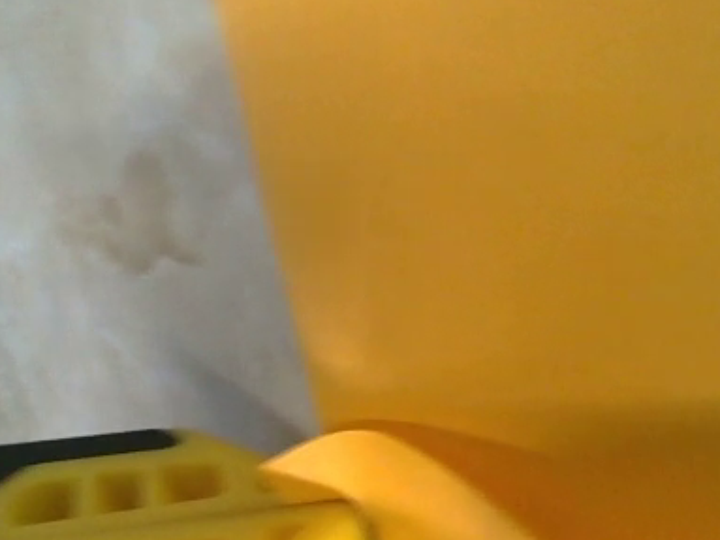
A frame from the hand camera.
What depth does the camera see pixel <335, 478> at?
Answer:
Depth: 12.5 cm.
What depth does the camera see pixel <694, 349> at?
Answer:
Depth: 7.6 cm.
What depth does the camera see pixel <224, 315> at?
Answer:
Depth: 15.4 cm.
